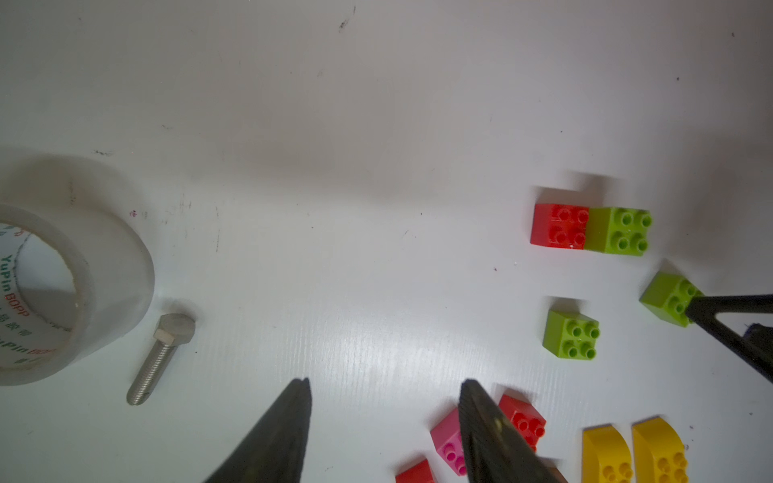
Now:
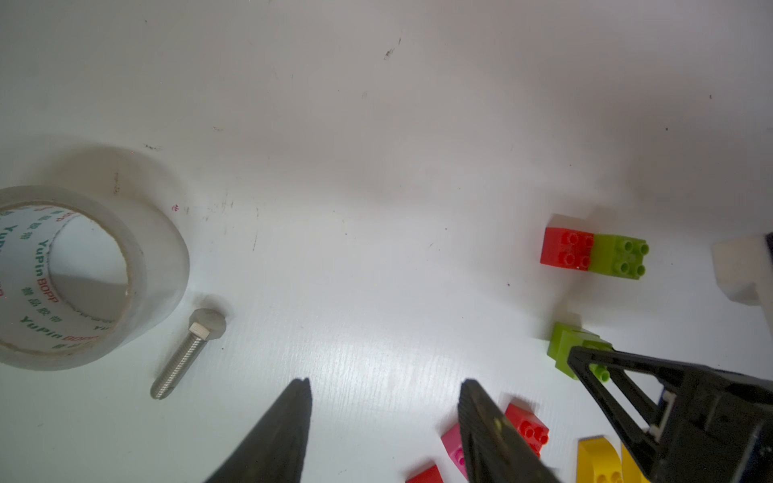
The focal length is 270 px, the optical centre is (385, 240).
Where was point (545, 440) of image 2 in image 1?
[541, 432]
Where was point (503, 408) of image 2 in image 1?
[497, 401]
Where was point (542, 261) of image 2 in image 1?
[532, 241]
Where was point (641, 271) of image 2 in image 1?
[644, 246]
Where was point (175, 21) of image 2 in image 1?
[110, 15]
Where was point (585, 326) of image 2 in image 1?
[583, 311]
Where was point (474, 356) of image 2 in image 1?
[461, 348]
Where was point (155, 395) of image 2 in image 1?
[131, 401]
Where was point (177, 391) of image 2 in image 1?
[155, 396]
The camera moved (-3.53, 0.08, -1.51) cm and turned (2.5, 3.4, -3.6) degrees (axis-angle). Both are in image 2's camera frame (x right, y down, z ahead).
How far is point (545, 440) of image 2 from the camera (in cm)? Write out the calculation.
Same point in image 1: (541, 432)
Lens distortion: small, but non-square pixels can throw off triangulation
Depth by eye ≈ 23.8 cm
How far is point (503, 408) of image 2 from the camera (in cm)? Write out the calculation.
Same point in image 1: (497, 401)
Lens distortion: small, but non-square pixels can throw off triangulation
Depth by eye ≈ 25.3 cm
